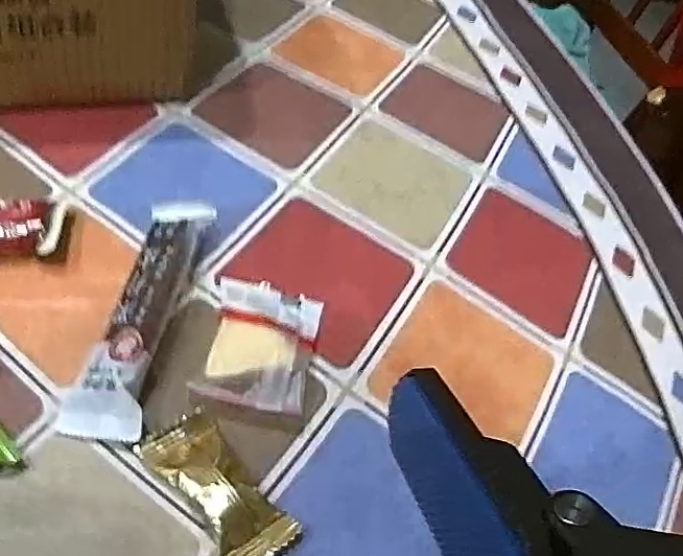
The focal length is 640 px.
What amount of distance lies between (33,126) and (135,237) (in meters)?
0.09

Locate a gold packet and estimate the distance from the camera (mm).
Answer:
[224,484], 204 mm

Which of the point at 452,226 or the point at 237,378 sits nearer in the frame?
the point at 237,378

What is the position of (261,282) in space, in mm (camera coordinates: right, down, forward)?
(-33, 2, 268)

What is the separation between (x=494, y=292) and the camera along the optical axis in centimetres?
29.1

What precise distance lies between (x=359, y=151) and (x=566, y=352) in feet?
0.48

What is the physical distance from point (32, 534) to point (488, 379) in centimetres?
18.3

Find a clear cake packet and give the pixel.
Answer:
[260, 343]

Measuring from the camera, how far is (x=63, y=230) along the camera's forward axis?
0.855 feet

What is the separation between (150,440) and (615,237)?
25.5 centimetres

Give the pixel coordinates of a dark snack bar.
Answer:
(150,301)

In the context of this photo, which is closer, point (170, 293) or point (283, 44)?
point (170, 293)

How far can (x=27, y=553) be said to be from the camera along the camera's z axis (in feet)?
0.60

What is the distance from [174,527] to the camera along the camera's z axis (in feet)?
0.66

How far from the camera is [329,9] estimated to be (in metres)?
0.41

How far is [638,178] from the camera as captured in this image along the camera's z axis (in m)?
0.36

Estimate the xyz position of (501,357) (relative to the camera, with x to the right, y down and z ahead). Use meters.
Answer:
(0.070, 0.035, 0.271)

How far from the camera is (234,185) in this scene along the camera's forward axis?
0.976 feet

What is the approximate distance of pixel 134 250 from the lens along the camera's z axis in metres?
0.26

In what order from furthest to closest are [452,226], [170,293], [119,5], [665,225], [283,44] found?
[283,44] → [665,225] → [452,226] → [119,5] → [170,293]
